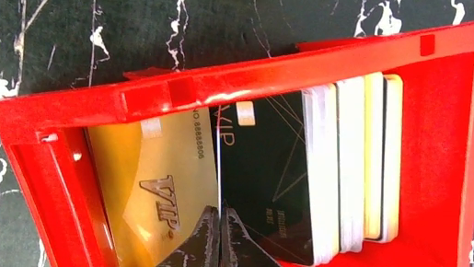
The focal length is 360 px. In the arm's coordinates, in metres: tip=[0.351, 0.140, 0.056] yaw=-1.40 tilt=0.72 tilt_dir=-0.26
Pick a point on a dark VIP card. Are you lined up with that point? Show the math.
Dark VIP card: pixel (263, 154)
Spot straight below the gripper: (205, 203)
Gap right in the picture ~ 0.026 m
Gap up in the picture ~ 0.023 m
Picture right, in the arm's axes = (cos(yaw), sin(yaw)) = (cos(-1.40), sin(-1.40)) = (0.170, -0.985)
Picture up, in the arm's axes = (-sin(yaw), cos(yaw)) = (0.985, 0.170)
Move = gap right * picture right + gap up * picture up = 0.026 * (0.170, -0.985) + 0.023 * (0.985, 0.170) = (0.027, -0.022) m
Target = tip + move = (0.351, 0.140) + (0.027, -0.022) = (0.378, 0.118) m
Length of the move = sqrt(0.027**2 + (-0.022)**2) = 0.035 m
Lined up (within 0.02 m)? 0.035 >= 0.02, so no
